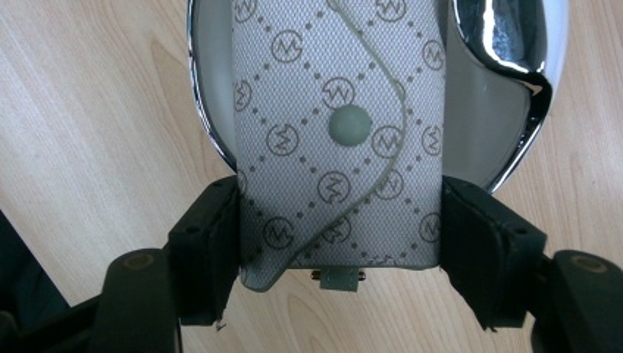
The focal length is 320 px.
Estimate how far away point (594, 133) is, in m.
0.223
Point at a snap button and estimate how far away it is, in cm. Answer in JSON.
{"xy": [350, 124], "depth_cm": 8.0}
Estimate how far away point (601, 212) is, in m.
0.237
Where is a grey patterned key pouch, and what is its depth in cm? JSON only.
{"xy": [331, 140], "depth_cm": 8.1}
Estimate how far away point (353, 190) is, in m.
0.083
